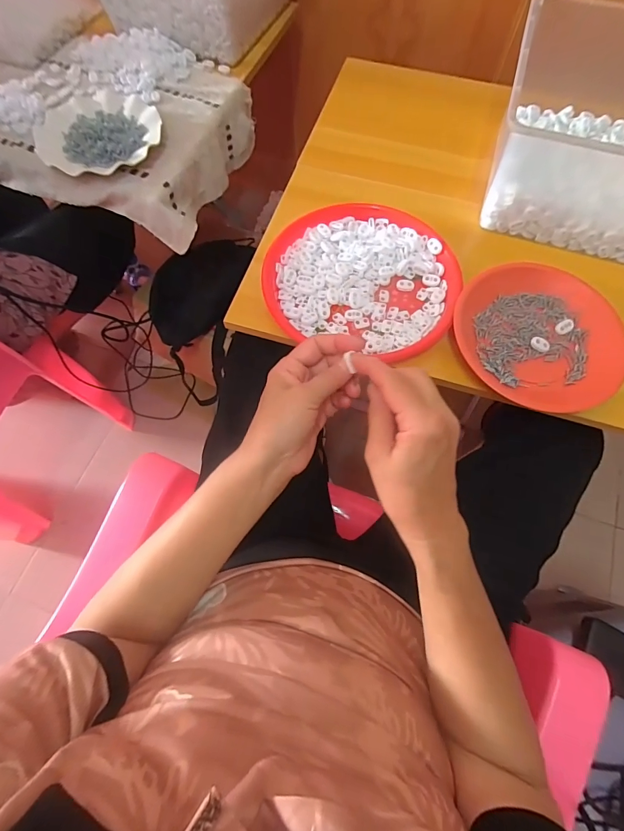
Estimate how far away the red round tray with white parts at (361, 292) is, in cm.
48.5
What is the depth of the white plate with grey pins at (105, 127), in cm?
59.4
